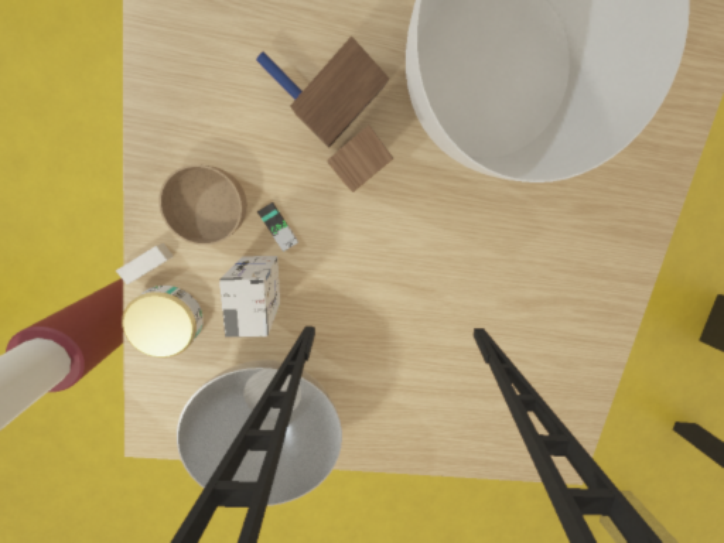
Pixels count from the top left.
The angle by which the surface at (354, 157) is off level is 0°.
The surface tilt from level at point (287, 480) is 70°.
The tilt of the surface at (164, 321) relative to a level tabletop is 0°.
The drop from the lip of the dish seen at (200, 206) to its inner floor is 2.7cm.
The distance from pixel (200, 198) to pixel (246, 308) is 15.6cm.
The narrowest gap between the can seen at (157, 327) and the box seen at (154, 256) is 1.7cm.
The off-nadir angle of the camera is 16°.
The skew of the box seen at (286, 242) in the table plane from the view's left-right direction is 60°.
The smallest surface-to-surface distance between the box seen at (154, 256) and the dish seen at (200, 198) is 3.1cm.
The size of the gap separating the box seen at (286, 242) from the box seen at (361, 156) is 8.1cm.
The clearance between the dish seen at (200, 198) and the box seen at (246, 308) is 2.9cm.
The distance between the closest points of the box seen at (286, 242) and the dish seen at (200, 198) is 1.2cm.
